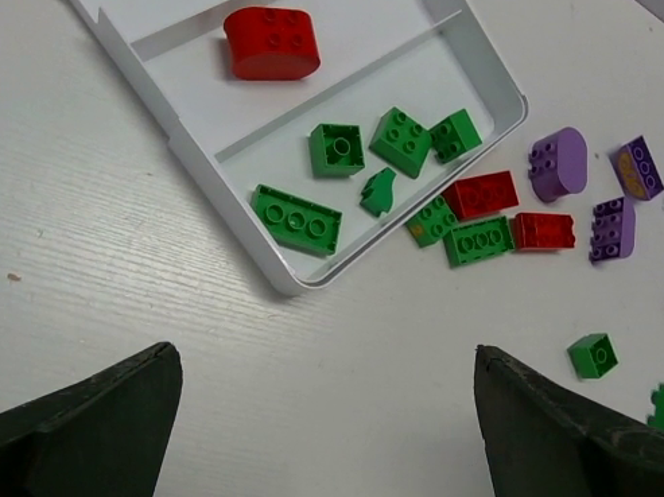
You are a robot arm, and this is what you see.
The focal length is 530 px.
- Suppose this photo were printed on window glass so it reads correctly from indoors. Seen from outdoors, is the green lego seen at (305, 225) to the left or right of the green brick seen at (484, 239)?
- Right.
- If the wrist rolled 180 degrees so the camera is upside down, would the green brick seen at (484, 239) show up to the left or right of the green lego seen at (305, 225)?
- Left.
